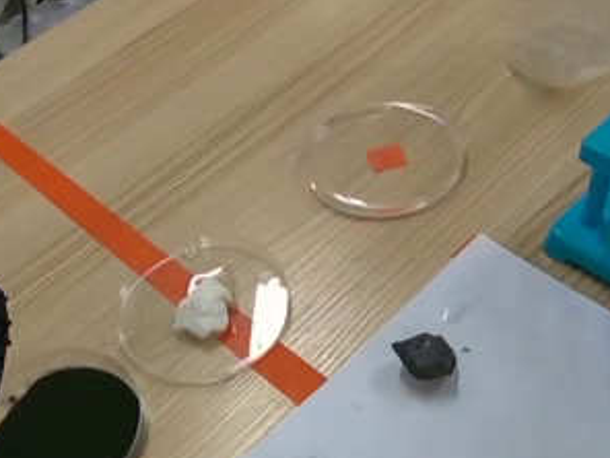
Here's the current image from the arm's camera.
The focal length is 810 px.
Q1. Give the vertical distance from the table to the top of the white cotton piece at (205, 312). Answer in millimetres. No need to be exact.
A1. Approx. 15 mm

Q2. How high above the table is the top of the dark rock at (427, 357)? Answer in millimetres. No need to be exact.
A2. Approx. 19 mm

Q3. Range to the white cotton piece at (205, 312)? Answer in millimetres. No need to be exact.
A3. Approx. 406 mm

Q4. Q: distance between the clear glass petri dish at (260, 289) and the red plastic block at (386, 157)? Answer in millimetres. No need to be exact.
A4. Approx. 116 mm

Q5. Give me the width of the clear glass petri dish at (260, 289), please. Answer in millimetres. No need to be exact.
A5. Approx. 92 mm

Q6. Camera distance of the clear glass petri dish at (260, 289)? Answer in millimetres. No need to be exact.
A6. Approx. 427 mm

